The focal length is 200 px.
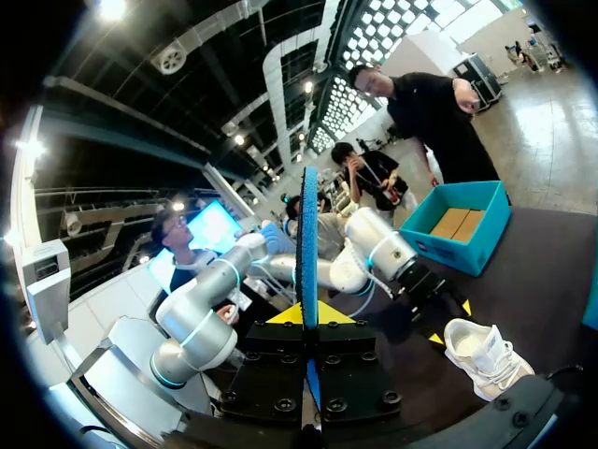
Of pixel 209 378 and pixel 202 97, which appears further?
pixel 202 97

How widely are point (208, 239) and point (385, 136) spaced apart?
7325 millimetres

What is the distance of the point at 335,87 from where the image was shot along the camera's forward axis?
6.428 metres

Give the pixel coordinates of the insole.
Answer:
(308, 234)

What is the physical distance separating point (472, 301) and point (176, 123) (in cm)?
646.0

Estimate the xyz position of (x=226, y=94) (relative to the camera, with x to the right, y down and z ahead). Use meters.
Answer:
(-2.506, -3.970, 4.349)

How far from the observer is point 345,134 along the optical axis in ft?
24.087

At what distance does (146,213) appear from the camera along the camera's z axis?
507.5 cm

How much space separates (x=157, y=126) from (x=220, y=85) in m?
2.067

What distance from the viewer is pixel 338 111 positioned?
279.44 inches

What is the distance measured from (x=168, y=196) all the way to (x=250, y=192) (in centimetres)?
341.7

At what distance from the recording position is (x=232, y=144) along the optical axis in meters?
6.208

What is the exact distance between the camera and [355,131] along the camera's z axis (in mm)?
7090

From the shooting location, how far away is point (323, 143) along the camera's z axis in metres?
7.630

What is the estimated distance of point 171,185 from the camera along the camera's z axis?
18.857 ft

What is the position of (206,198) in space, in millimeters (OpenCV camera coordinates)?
(-4114, -1202, 6777)

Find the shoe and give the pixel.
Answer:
(486, 354)

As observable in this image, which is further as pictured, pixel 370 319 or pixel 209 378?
pixel 209 378

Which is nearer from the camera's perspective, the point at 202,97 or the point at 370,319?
the point at 370,319
